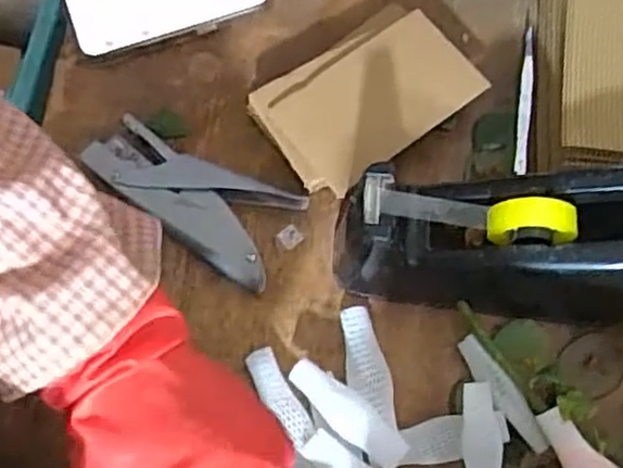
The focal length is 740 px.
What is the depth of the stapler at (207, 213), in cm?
51.1
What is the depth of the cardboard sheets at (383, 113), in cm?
53.0
